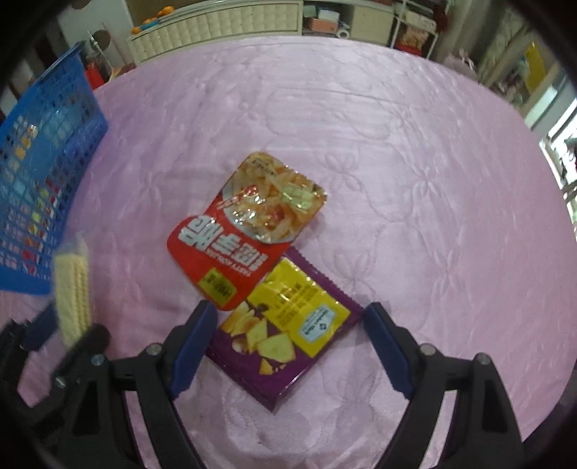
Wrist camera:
**Question:** What's the distance to the point at <189, 395> from the camera position? No need to be exact.
**Answer:** ~0.10 m

**Question:** From where this photo was taken, how far away is the point at <152, 348>? No need to be exact.
**Answer:** ~0.07 m

**Question:** Where along the depth axis is the point at <184, 250>, counting from the camera? No need to be exact.
**Answer:** ~0.12 m

**Question:** Compute the depth of the point at <252, 169> in camera coordinates. No need to be exact.
**Answer:** ~0.14 m

**Question:** What distance separates the point at <422, 167> from the camera? No need to be exact.
**Answer:** ~0.15 m

